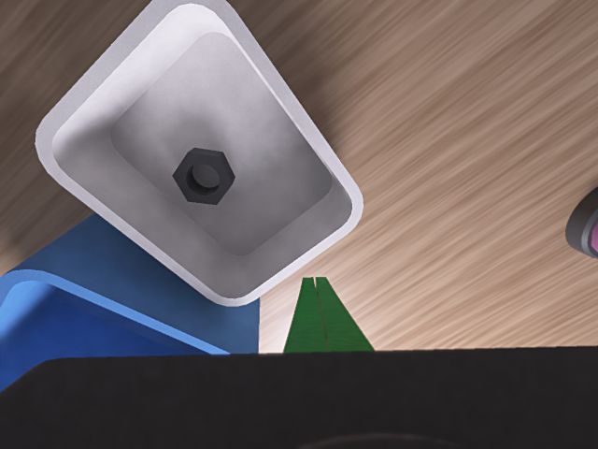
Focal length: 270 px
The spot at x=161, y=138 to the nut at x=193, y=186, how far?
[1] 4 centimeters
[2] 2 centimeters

1

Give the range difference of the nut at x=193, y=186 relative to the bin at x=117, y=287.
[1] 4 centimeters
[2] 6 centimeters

1

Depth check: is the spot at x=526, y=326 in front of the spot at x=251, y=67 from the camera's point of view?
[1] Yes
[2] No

2

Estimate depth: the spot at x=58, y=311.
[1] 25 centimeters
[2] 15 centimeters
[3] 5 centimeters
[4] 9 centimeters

1

